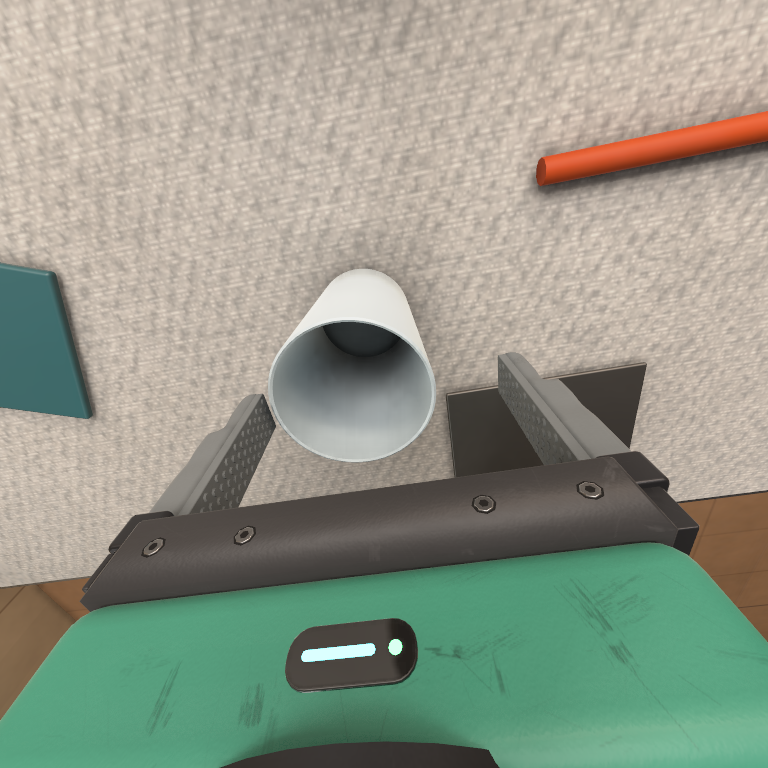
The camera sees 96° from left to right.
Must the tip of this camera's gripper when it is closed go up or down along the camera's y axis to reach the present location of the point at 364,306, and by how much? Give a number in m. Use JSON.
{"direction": "up", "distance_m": 0.039}

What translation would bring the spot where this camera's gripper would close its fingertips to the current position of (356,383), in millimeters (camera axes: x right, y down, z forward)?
(-18, -4, 75)

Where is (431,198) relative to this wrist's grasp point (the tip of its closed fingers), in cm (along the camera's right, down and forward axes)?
(3.4, -13.0, 6.7)

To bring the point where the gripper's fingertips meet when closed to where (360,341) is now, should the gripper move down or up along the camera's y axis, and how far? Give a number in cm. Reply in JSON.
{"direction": "up", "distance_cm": 3.8}

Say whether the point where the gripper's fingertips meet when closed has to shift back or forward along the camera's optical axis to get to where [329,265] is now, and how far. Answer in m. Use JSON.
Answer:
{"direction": "forward", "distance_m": 0.087}

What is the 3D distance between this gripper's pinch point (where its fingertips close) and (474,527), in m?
0.105

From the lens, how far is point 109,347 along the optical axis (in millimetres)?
281

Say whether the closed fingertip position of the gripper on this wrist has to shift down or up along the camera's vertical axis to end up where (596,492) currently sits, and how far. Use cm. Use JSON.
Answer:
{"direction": "down", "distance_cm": 1.7}

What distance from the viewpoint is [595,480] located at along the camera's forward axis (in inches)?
2.71

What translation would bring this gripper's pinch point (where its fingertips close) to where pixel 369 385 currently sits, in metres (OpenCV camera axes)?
(-0.009, -0.003, 0.072)

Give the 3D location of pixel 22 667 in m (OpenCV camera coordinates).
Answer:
(-1.852, 1.452, 1.750)

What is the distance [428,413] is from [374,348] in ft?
0.411

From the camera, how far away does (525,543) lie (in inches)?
2.36

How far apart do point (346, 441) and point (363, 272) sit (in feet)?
0.393

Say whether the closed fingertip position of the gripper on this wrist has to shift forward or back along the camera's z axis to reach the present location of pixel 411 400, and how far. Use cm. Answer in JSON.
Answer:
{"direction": "forward", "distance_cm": 2.5}

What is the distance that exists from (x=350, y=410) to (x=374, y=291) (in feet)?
0.238

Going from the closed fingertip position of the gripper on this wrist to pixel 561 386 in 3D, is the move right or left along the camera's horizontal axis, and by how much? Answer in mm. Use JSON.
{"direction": "right", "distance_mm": 65}

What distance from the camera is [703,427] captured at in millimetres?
325

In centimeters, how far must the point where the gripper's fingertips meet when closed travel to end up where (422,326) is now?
12.6

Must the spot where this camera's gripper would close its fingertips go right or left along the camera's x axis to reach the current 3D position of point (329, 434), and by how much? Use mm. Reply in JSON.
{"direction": "left", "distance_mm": 28}
